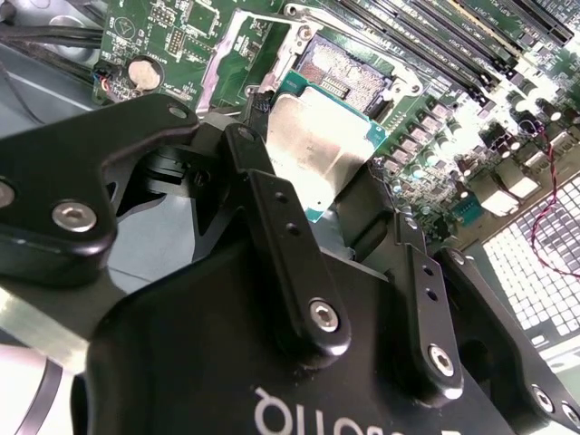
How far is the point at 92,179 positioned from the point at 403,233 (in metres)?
0.094

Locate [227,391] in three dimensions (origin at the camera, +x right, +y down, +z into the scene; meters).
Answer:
(-0.010, 0.028, 0.058)

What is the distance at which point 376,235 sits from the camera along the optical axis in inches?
5.16

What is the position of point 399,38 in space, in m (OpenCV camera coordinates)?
(0.066, -0.106, 0.212)

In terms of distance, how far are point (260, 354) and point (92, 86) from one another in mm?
261

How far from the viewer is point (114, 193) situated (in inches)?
3.43

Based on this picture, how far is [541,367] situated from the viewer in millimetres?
99

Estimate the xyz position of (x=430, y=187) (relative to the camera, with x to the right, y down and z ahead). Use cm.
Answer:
(11.5, -2.3, 28.9)

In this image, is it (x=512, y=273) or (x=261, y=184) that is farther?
(x=512, y=273)

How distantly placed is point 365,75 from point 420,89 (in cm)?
3.8

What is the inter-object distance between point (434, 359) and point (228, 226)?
0.059m

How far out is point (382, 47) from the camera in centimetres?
21.6

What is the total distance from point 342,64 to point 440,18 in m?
0.061

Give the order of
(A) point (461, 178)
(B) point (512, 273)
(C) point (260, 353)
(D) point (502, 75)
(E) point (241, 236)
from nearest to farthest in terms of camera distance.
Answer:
(C) point (260, 353), (E) point (241, 236), (D) point (502, 75), (B) point (512, 273), (A) point (461, 178)

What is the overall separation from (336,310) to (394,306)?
30 mm

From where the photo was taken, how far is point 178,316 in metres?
0.064

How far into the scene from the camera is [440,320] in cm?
8.8

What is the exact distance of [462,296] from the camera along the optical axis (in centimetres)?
11.7

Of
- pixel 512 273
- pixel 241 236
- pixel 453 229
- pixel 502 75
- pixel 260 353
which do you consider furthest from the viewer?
pixel 453 229

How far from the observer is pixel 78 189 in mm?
69

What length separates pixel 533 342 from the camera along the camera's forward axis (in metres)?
0.218

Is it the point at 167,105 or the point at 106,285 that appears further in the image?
the point at 167,105

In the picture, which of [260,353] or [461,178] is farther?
[461,178]
